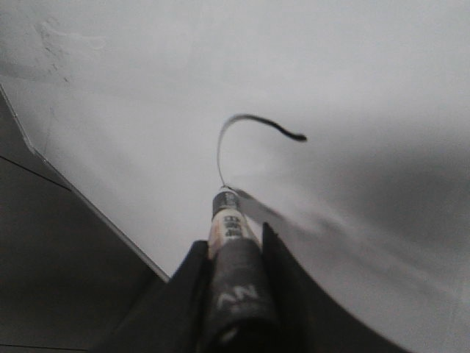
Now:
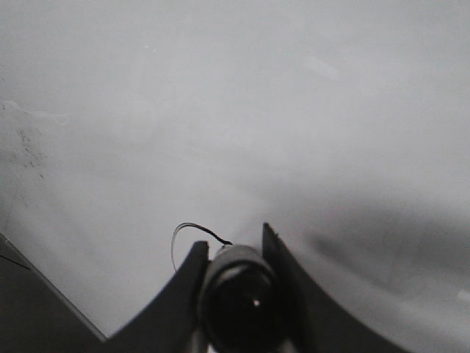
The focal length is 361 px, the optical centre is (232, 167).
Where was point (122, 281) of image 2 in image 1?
[161, 198]
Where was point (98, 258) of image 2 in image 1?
[134, 173]
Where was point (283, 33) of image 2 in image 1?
out of view
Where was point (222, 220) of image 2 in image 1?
[291, 103]
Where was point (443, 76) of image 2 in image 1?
out of view
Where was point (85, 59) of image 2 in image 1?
out of view
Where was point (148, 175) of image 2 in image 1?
[187, 51]
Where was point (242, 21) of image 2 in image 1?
out of view
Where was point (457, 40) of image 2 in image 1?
out of view
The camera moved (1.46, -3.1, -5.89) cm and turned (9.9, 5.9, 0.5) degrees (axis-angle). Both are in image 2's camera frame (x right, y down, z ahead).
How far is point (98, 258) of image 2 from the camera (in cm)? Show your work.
Match in image 1: (134, 173)
Lens distortion: small
Without the rotation = (134, 173) rotated by (-9.9, -5.9, -0.5) degrees = (91, 239)
Parallax in y = 239 − 258 = -19 px
Pixels from centre = 239 − 167 = 72 px
Depth = (focal length × move down − pixels from centre × move ahead) / parallax = (361 × (-3.1) − 72 × (-5.89)) / (-19) = (-1119.1 − (-424.08)) / (-19) = -695.02 / (-19) = 36.6 cm
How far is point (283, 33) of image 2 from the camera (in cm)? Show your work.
Match in image 1: out of view, so can't triangulate
Depth by eye ≈ 13.6 cm
